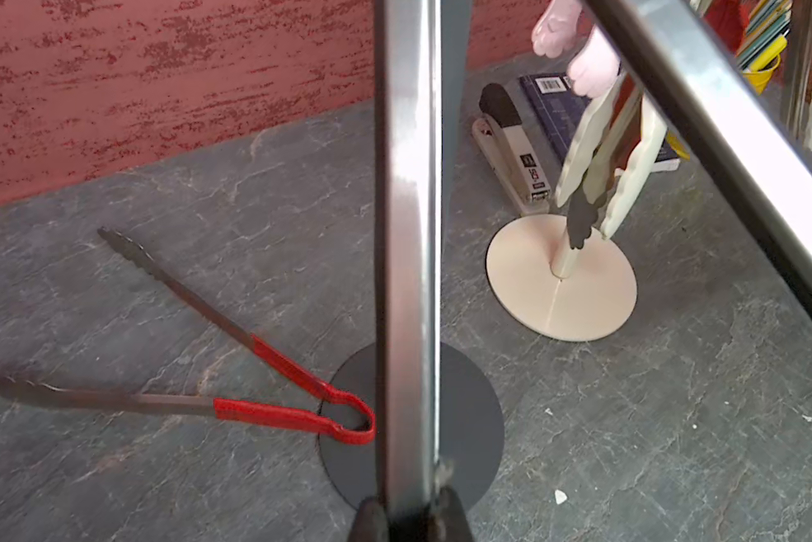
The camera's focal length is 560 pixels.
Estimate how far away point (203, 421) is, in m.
0.42
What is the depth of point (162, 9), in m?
0.54
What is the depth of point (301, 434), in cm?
41.8
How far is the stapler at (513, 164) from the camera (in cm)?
60.8
